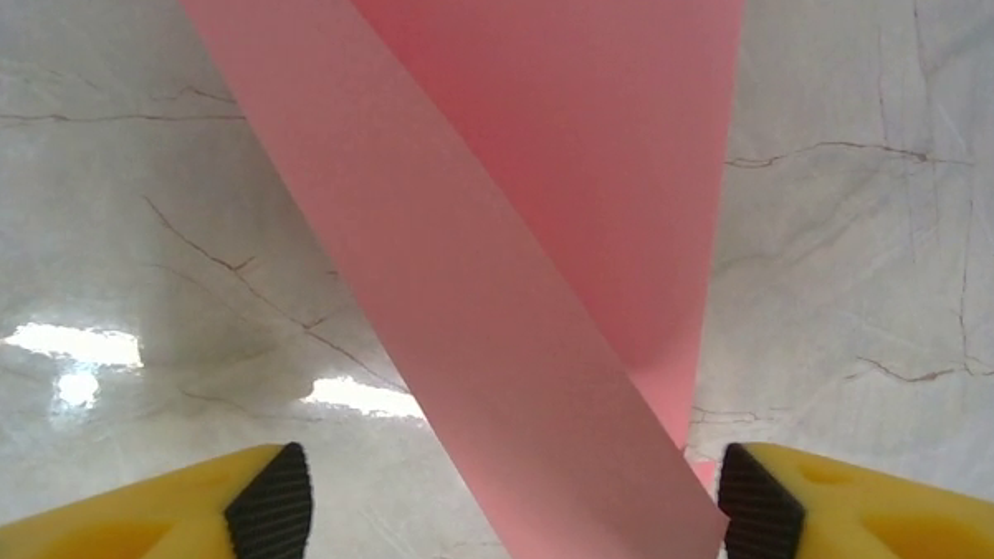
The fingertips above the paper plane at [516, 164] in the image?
no
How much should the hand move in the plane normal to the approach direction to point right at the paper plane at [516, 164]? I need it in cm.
0.1 right, 3.6 up
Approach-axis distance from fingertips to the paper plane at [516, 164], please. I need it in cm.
3.1
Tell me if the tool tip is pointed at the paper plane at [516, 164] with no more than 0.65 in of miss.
no
